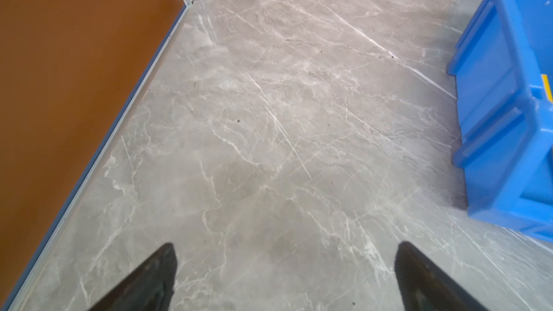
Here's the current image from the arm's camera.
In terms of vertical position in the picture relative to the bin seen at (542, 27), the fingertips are further down.
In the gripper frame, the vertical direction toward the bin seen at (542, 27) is up.
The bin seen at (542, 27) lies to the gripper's right.
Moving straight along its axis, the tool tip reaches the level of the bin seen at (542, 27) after 0.22 meters.
